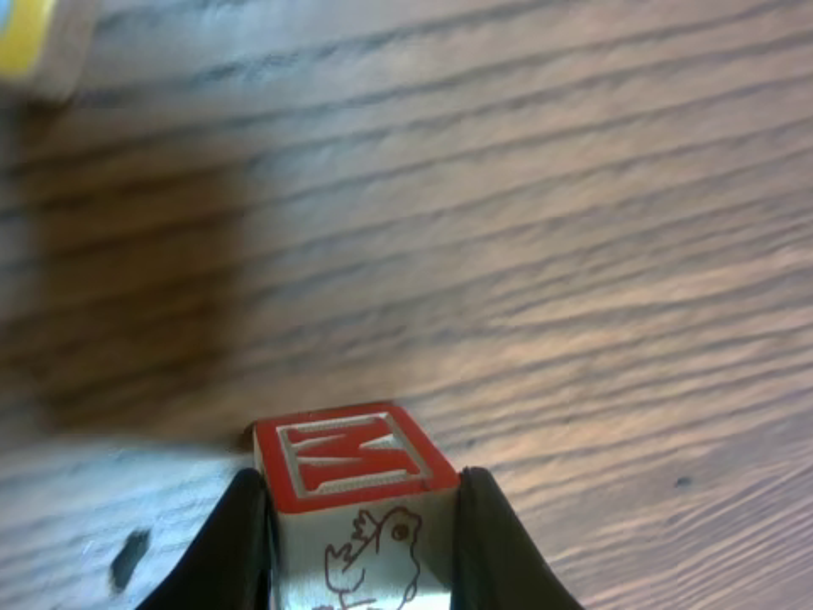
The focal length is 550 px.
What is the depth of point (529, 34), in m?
0.104
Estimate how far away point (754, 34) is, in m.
0.121
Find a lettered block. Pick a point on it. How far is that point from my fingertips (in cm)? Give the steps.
Where the fingertips would meet: at (348, 501), depth ≈ 9.5 cm
Lettered block: at (361, 480), depth ≈ 8.6 cm
Ahead = object depth − fingertip depth = 8.6 − 9.5 = -0.9 cm
Right of the fingertips ≈ 0.2 cm
Down from the fingertips ≈ -0.7 cm
Distance = √(ahead² + right² + down²) = √((-0.9)² + 0.2² + (-0.7)²) = 1.2 cm
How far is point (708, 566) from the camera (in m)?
0.170
